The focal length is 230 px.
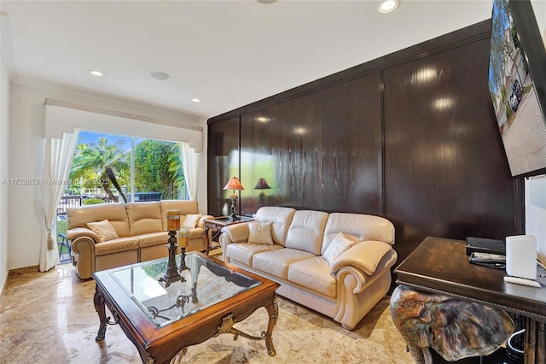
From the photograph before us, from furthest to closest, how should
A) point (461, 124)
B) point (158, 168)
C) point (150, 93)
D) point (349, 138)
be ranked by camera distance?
point (158, 168)
point (150, 93)
point (349, 138)
point (461, 124)

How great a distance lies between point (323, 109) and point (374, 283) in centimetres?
224

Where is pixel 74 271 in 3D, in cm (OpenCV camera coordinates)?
(-294, 132, 340)

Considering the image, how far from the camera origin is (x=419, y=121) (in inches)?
95.4

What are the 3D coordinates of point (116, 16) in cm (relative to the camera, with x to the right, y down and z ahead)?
(-135, -143, 198)

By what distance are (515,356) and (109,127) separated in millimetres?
5254

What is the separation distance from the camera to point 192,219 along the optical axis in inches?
170

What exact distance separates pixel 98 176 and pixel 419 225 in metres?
5.02

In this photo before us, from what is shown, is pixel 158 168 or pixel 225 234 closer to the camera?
pixel 225 234

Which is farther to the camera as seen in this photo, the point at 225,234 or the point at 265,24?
the point at 225,234

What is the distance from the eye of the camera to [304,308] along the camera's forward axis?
2391mm

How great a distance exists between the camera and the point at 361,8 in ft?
6.17

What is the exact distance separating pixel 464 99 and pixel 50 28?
3.94 metres

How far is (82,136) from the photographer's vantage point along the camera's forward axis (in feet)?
12.8

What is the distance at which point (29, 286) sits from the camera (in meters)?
2.87

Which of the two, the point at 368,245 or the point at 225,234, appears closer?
the point at 368,245

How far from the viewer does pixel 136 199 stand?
4.55 m

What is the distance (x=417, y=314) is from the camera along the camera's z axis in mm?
1118

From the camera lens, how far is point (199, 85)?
11.3ft

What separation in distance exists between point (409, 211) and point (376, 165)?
62 centimetres

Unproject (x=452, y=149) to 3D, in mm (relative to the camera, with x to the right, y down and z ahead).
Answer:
(1755, -321, 2238)

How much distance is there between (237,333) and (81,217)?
3.18m

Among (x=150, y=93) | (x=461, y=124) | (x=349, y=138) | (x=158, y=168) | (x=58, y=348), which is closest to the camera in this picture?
(x=58, y=348)
